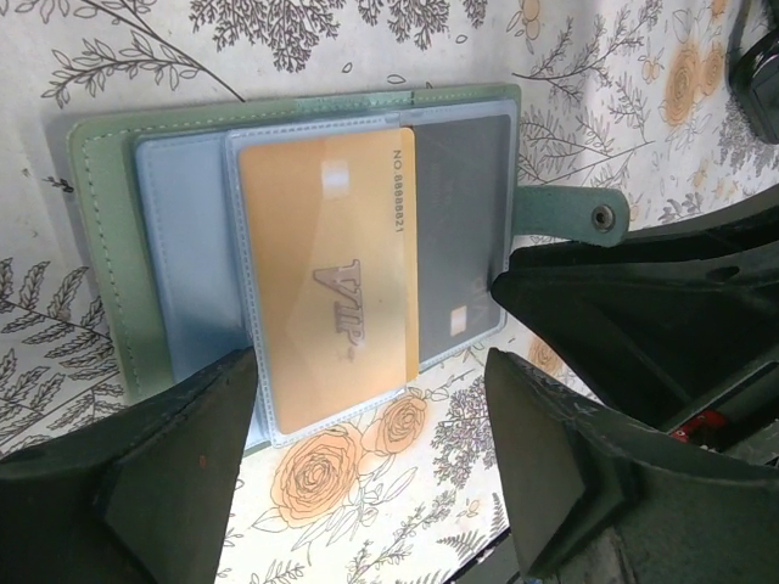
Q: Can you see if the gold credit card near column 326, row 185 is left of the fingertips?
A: yes
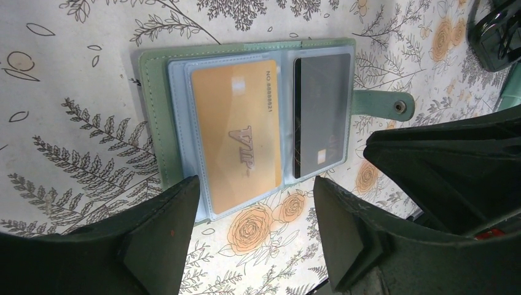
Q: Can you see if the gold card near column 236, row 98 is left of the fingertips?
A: yes
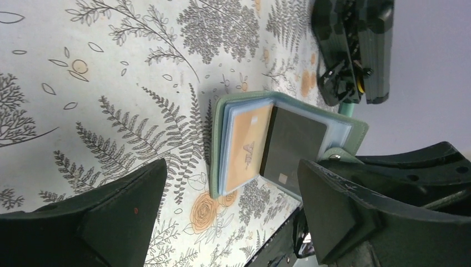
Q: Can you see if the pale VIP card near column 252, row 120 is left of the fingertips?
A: no
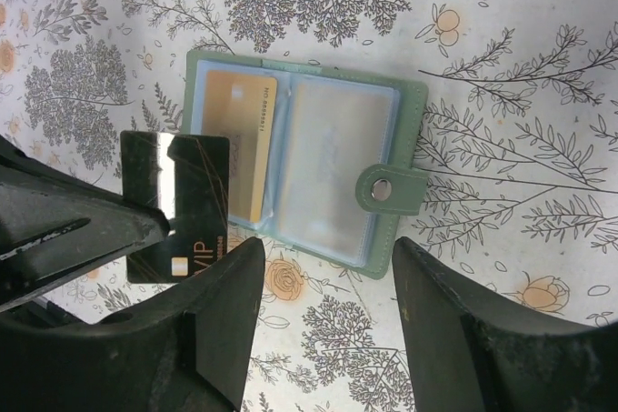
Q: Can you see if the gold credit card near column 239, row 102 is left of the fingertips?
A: yes
